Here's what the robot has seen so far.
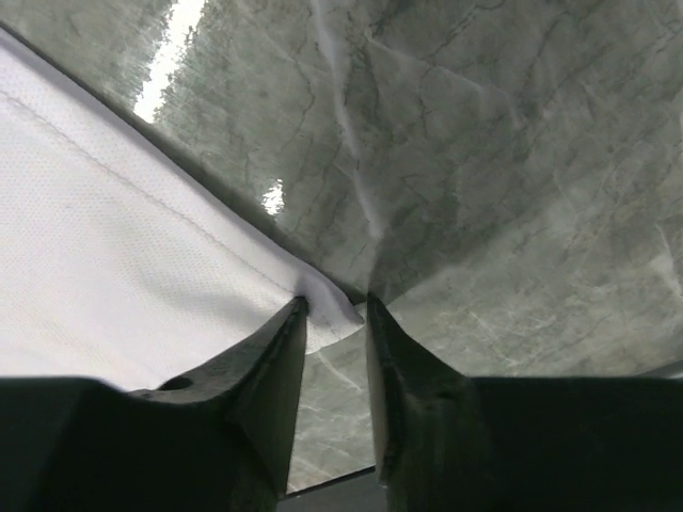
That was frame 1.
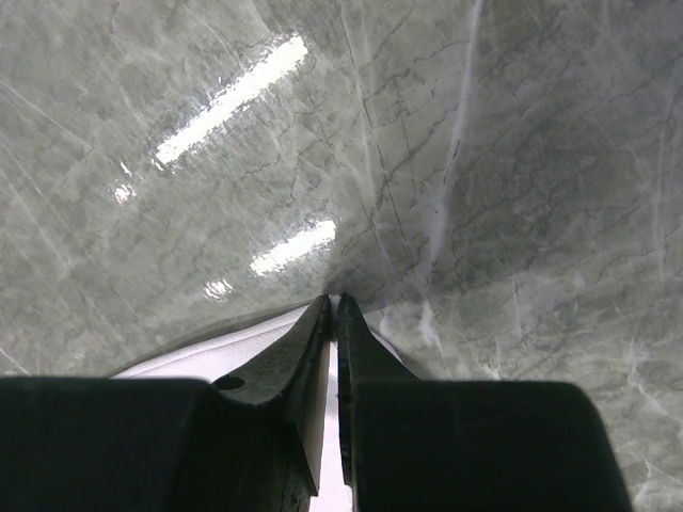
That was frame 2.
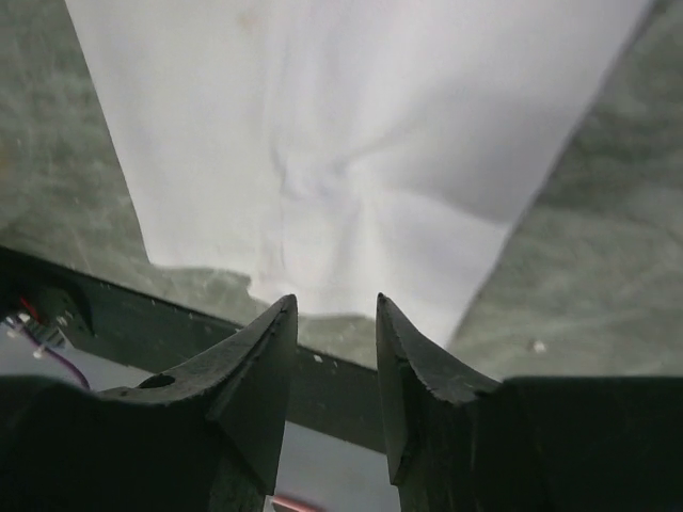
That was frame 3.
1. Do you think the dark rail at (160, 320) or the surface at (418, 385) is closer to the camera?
the surface at (418, 385)
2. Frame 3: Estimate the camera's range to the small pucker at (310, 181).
202 mm
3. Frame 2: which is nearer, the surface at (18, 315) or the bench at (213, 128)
the bench at (213, 128)
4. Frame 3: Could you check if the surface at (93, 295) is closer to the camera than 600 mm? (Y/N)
Y
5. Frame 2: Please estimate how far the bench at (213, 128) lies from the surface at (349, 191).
43 mm
